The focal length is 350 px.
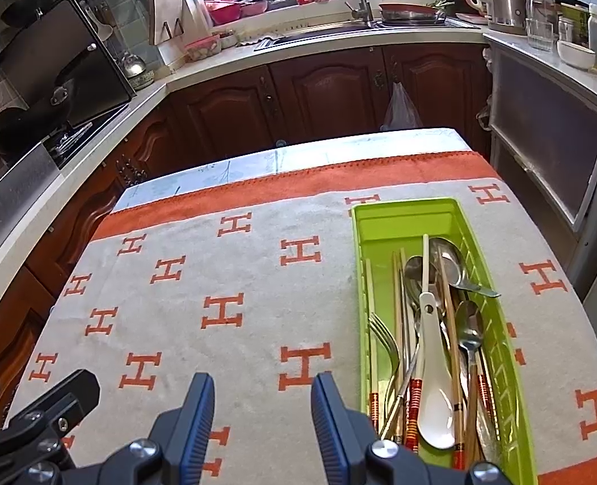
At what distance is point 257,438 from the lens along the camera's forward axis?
0.245 m

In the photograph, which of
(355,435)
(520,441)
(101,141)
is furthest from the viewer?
(101,141)

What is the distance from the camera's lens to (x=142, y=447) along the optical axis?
0.068m

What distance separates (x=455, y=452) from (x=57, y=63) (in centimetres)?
133.9

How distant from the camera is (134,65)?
107.9 cm

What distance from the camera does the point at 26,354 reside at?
0.437 metres

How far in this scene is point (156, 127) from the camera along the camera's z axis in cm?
97.9

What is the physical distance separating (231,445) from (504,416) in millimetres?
218

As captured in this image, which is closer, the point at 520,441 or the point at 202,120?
the point at 520,441

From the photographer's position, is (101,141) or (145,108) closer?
(101,141)

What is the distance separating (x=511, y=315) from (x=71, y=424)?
1.124 feet

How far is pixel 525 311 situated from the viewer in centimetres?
27.8

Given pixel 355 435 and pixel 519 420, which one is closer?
pixel 355 435

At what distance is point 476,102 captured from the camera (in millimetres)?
1034

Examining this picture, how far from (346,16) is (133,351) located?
5.066 feet

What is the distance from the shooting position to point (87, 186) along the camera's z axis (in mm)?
653

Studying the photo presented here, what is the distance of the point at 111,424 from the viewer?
271 mm

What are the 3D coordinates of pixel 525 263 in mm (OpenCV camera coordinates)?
(247, 13, 319)

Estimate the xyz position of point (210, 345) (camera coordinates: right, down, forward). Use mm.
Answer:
(-87, 102, 325)

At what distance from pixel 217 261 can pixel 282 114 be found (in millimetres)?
841

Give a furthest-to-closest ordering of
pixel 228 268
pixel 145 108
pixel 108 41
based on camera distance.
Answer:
pixel 108 41
pixel 145 108
pixel 228 268

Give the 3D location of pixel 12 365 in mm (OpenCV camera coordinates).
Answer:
(-469, 186, 401)

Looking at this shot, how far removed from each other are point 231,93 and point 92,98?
1.539 feet
